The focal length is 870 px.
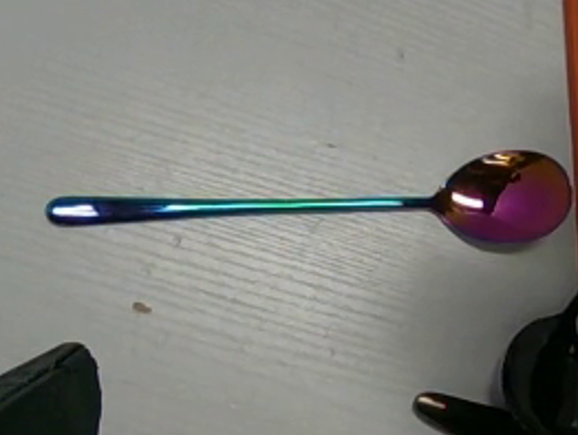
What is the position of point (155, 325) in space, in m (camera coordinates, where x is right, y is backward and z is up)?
(-0.051, -0.341, -0.042)

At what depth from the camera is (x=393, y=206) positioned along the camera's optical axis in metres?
0.363

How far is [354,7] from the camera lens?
0.380 metres

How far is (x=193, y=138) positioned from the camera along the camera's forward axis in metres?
0.358

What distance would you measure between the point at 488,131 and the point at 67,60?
0.584ft

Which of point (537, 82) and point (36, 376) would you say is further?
point (537, 82)

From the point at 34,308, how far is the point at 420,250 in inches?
6.10

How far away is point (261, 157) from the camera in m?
0.360

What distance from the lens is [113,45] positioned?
1.186 feet

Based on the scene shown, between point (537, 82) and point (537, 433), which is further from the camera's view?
point (537, 82)

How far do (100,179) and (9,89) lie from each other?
0.050 m

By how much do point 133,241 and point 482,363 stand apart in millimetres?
150

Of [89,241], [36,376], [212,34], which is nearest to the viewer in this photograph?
[36,376]

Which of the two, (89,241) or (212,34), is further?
(212,34)

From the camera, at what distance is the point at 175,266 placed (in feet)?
1.137

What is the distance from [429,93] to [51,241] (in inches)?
6.61

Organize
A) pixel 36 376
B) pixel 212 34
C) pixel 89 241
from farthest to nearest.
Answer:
pixel 212 34 > pixel 89 241 > pixel 36 376

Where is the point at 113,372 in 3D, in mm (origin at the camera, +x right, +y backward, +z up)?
(-67, -335, -59)

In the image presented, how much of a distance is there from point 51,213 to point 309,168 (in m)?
0.103

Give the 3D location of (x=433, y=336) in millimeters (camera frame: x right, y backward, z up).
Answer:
(60, -355, -50)

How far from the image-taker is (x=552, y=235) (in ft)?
1.217

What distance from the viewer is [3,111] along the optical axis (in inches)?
13.77

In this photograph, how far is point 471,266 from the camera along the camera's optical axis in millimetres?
363
